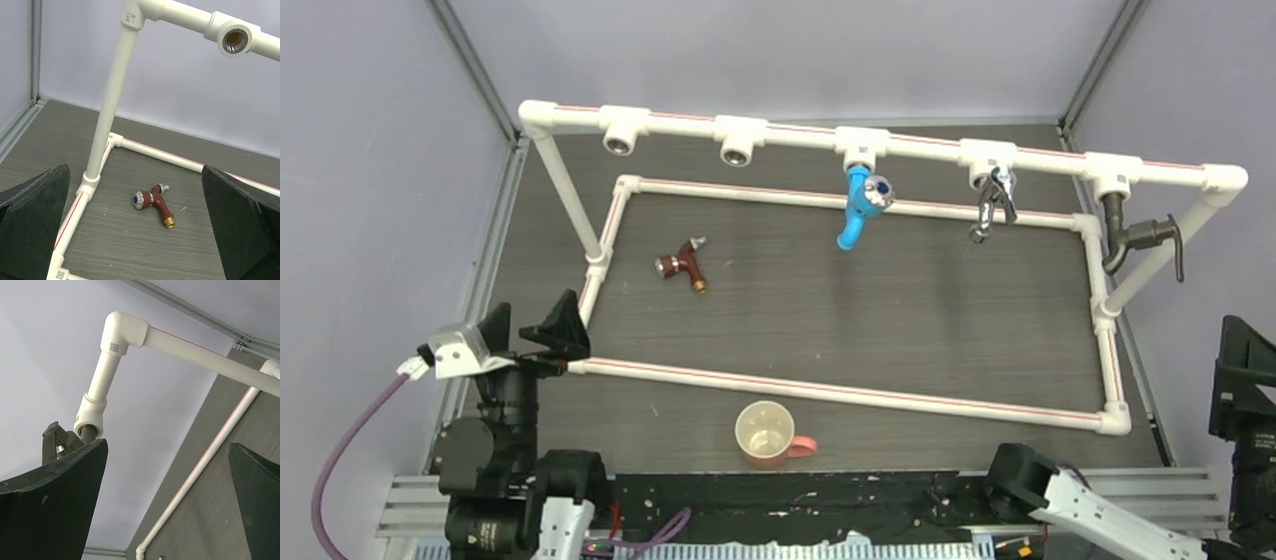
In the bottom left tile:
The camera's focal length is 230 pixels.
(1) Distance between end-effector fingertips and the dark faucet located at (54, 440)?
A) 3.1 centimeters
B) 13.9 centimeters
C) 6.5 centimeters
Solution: B
